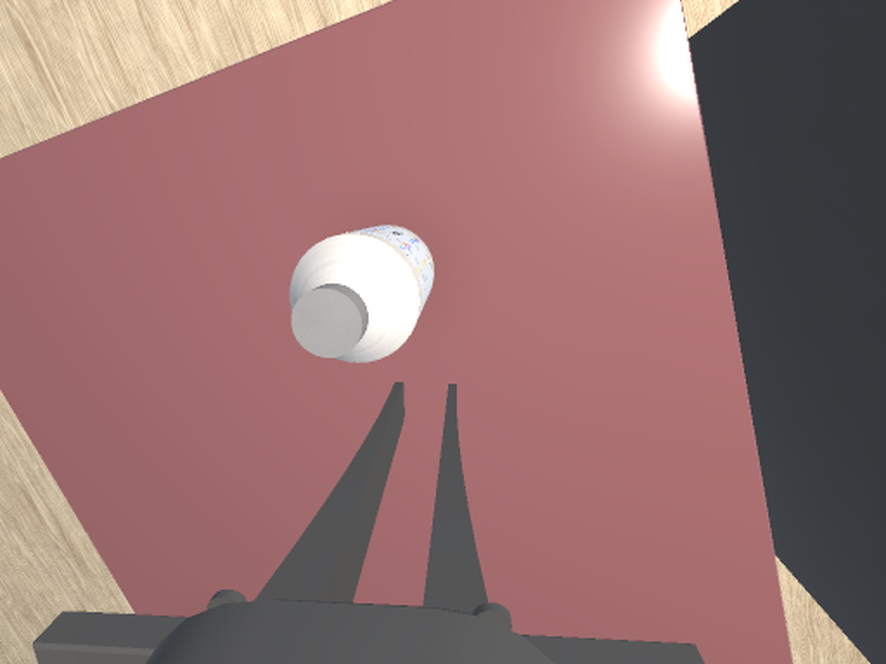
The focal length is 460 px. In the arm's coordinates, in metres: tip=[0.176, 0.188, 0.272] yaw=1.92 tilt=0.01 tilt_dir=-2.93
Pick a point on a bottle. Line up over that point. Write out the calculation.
Bottle: at (376, 286)
Going straight down, the gripper lands at: (449, 293)
Error right in the image ~ -0.029 m
Error up in the image ~ 0.029 m
Image right, in the arm's axes = (cos(yaw), sin(yaw)) = (cos(1.92), sin(1.92)) = (-0.342, 0.940)
Image up, in the arm's axes = (-sin(yaw), cos(yaw)) = (-0.940, -0.342)
Move = error right * image right + error up * image up = -0.029 * (-0.342, 0.940) + 0.029 * (-0.940, -0.342) = (-0.017, -0.037) m
New position = tip + move = (0.176, 0.188) + (-0.017, -0.037) = (0.159, 0.151) m
Length of the move = sqrt((-0.017)**2 + (-0.037)**2) = 0.041 m
Lined up before the move (within 0.02 m)? 0.041 >= 0.02, so no
